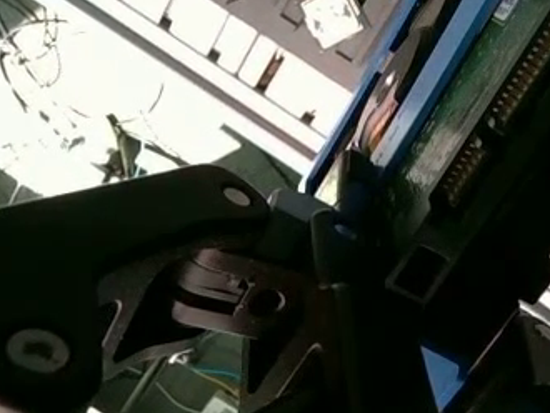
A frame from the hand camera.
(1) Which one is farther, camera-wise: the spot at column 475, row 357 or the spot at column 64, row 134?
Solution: the spot at column 64, row 134
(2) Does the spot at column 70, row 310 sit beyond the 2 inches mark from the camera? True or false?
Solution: true
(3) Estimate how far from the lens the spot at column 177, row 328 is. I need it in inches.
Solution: 4.4 inches
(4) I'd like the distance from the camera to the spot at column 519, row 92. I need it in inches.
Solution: 4.3 inches
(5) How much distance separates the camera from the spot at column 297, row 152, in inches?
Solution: 19.7 inches
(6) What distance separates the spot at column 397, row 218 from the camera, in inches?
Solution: 5.0 inches
